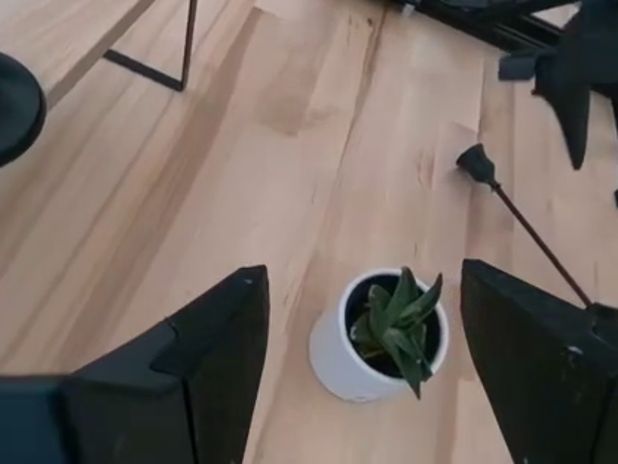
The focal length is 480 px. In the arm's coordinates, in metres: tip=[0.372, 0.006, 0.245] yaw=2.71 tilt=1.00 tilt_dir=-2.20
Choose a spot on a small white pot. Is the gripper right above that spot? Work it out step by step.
Small white pot: at (348, 377)
Where the gripper would land: (224, 450)
Offset right in the image: about 0.068 m
Offset up in the image: about 0.040 m
Image right, in the arm's axes = (cos(yaw), sin(yaw)) = (cos(2.71), sin(2.71)) = (-0.908, 0.418)
Image up, in the arm's axes = (-sin(yaw), cos(yaw)) = (-0.418, -0.908)
Move = offset right * image right + offset up * image up = 0.068 * (-0.908, 0.418) + 0.040 * (-0.418, -0.908) = (-0.078, -0.008) m
New position = tip + move = (0.372, 0.006) + (-0.078, -0.008) = (0.294, -0.002) m
Distance to move = sqrt((-0.078)^2 + (-0.008)^2) = 0.078 m
Lined up (within 0.02 m)? 0.078 >= 0.02, so no
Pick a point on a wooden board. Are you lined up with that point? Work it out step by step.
Wooden board: at (280, 168)
Where the gripper would land: (224, 450)
Offset right in the image: about 0.019 m
Offset up in the image: about 0.221 m
Image right, in the arm's axes = (cos(yaw), sin(yaw)) = (cos(2.71), sin(2.71)) = (-0.908, 0.418)
Image up, in the arm's axes = (-sin(yaw), cos(yaw)) = (-0.418, -0.908)
Move = offset right * image right + offset up * image up = 0.019 * (-0.908, 0.418) + 0.221 * (-0.418, -0.908) = (-0.110, -0.193) m
New position = tip + move = (0.372, 0.006) + (-0.110, -0.193) = (0.262, -0.187) m
Distance to move = sqrt((-0.110)^2 + (-0.193)^2) = 0.222 m
Lined up (within 0.02 m)? 0.222 >= 0.02, so no
